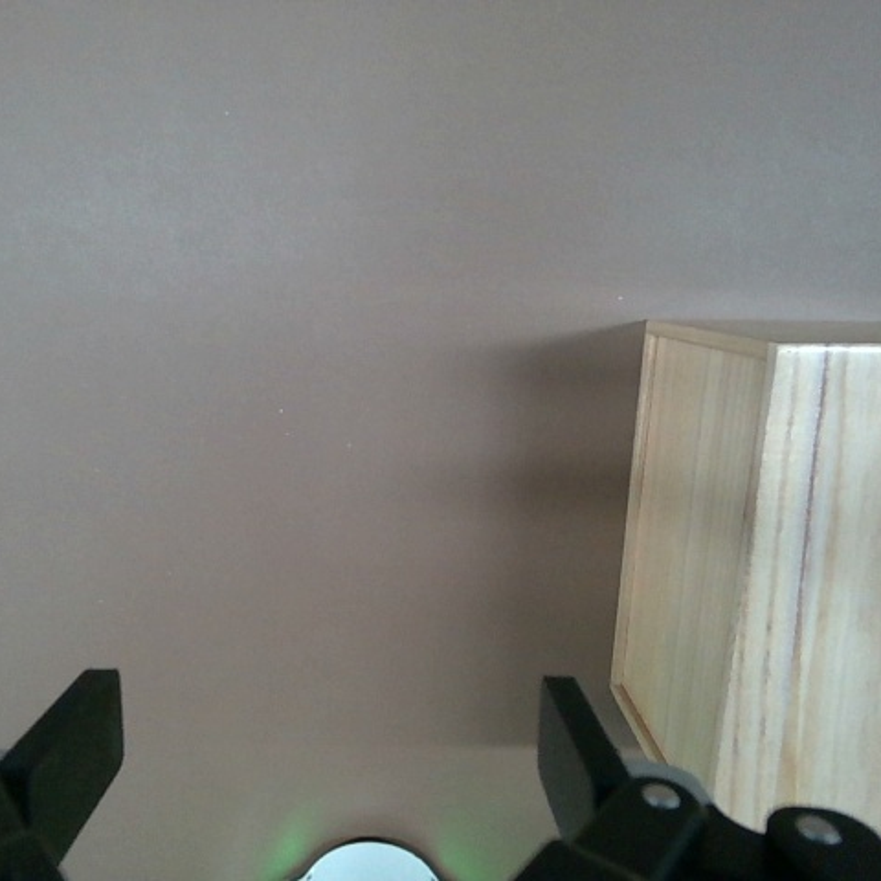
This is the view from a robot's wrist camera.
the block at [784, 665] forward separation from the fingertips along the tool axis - 0.265 m
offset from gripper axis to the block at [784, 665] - 0.262 m right; 0.095 m down
